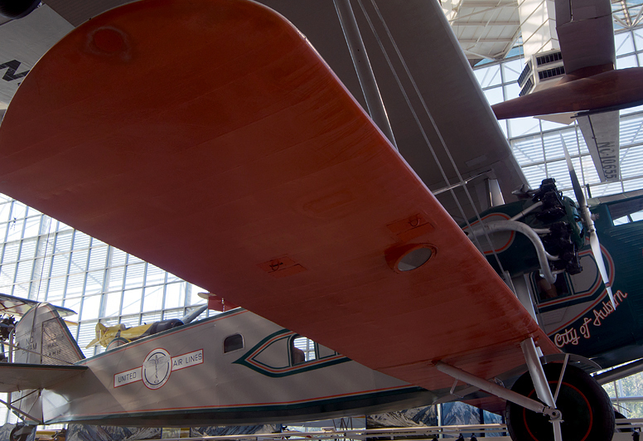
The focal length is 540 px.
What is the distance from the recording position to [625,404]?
16.8m

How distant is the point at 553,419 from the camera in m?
3.41

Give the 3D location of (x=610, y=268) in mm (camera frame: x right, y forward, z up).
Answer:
(2904, 5239, -485)

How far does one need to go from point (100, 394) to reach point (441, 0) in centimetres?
1677

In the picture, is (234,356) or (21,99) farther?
(234,356)

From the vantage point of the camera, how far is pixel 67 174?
2187mm

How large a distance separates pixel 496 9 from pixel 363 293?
20102 mm

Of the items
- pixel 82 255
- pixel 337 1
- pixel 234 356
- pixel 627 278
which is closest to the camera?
pixel 337 1

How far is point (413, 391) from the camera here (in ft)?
18.8

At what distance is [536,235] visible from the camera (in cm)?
458

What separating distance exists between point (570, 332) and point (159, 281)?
70.2 ft

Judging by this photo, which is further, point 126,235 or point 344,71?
point 344,71

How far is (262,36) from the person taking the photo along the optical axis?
169cm

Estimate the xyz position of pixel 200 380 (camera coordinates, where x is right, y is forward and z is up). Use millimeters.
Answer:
(-1500, 7074, -2002)

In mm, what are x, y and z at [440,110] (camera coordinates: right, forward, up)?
(1333, 5892, 1229)

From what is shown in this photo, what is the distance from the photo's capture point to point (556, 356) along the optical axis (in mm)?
4821

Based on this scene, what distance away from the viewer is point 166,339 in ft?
24.7

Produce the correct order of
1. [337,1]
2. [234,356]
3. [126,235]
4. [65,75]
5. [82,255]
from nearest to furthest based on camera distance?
[65,75] < [126,235] < [337,1] < [234,356] < [82,255]

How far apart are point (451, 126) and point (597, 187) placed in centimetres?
1570

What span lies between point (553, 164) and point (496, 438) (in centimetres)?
1615

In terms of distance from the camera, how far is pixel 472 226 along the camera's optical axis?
508 cm

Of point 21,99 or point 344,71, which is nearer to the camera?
point 21,99

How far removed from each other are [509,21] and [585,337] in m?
18.7
